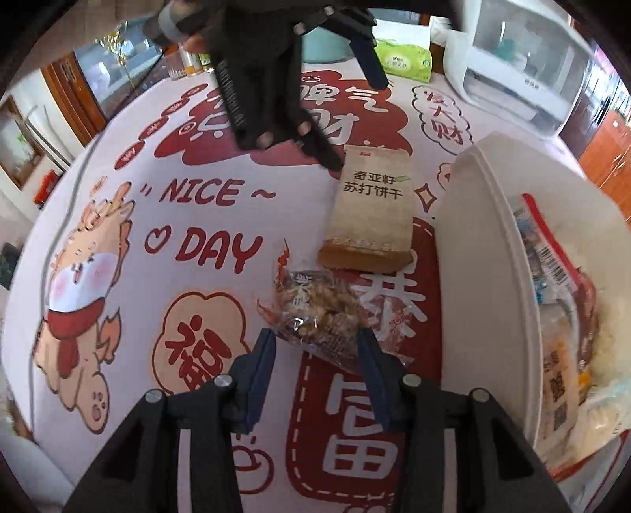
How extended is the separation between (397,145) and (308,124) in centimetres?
14.5

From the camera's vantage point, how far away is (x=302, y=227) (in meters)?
0.176

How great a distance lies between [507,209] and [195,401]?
14.6 cm

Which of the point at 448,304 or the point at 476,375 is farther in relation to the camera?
the point at 448,304

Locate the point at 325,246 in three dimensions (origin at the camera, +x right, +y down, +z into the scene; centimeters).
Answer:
(0.6, -1.6, 15.7)

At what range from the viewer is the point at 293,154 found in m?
0.213

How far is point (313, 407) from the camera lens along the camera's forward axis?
4.91 inches

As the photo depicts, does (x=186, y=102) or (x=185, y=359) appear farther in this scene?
(x=186, y=102)

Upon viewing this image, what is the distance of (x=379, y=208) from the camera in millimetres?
164

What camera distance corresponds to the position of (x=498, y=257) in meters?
0.085

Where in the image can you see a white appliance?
[525, 67]

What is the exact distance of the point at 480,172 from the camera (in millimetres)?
99

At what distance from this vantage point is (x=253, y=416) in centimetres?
7.1

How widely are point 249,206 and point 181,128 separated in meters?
0.218

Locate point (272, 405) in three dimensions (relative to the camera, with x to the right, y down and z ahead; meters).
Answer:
(-0.026, 0.079, 0.126)

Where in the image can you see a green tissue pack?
(402, 59)

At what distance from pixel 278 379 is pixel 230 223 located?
0.122m

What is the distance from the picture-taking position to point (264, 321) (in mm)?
148

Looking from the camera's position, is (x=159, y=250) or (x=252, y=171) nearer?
(x=159, y=250)
